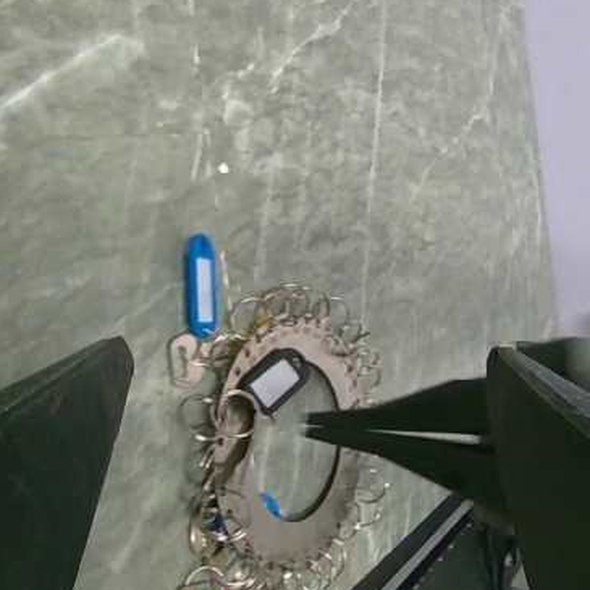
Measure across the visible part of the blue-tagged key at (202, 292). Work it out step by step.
Physical span ≈ 4.9 cm
Edge pixels: (202, 235), (202, 338)
Apparent span = 338 - 235 = 103 px
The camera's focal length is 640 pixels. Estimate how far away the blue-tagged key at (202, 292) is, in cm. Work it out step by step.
Distance from the camera = focal length * physical span / apparent span = 640 * 4.9 / 103 = 30.4 cm
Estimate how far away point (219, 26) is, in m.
0.327
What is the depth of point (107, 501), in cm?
25.2
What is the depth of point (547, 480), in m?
0.107
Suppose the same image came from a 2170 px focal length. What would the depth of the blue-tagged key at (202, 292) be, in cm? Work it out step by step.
Distance from the camera = focal length * physical span / apparent span = 2170 * 4.9 / 103 = 103.2 cm
